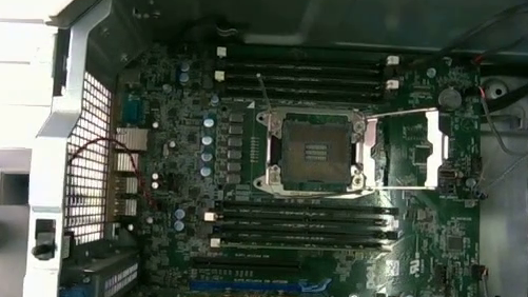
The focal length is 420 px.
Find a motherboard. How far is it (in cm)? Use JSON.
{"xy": [313, 174], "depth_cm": 35.1}
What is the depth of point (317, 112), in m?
0.35
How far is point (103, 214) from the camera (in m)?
0.31
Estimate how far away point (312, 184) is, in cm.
35.2
